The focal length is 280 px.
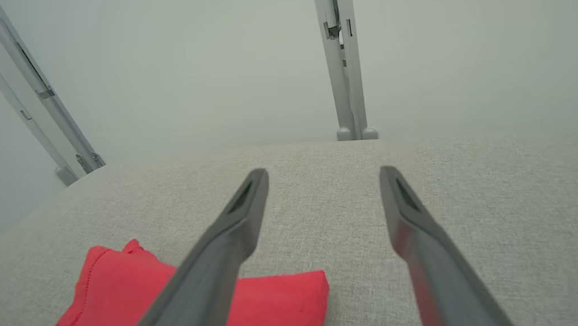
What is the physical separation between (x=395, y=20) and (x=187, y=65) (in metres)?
0.558

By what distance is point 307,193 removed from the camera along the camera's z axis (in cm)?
32.4

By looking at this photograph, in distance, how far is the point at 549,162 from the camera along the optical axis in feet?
0.878

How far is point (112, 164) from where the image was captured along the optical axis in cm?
61.5

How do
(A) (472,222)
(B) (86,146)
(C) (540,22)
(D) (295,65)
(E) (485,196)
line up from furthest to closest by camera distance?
1. (B) (86,146)
2. (D) (295,65)
3. (C) (540,22)
4. (E) (485,196)
5. (A) (472,222)

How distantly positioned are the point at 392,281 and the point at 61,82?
4.012 ft

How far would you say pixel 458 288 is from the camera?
59 millimetres

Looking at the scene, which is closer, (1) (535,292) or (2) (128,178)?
(1) (535,292)

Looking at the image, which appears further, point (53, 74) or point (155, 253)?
point (53, 74)

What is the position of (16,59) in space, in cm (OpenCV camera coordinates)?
(-92.2, -35.1, 96.4)

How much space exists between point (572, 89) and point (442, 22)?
1.003ft

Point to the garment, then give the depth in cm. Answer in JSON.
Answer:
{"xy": [274, 308], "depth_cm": 18.9}

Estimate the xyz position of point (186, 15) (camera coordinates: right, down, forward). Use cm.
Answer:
(-25.8, -37.3, 71.1)

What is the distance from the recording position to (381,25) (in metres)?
0.567

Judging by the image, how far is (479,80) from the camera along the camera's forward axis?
0.557 meters

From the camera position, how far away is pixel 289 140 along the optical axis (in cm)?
82.1

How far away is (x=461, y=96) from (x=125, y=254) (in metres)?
0.667

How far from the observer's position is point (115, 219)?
394 mm
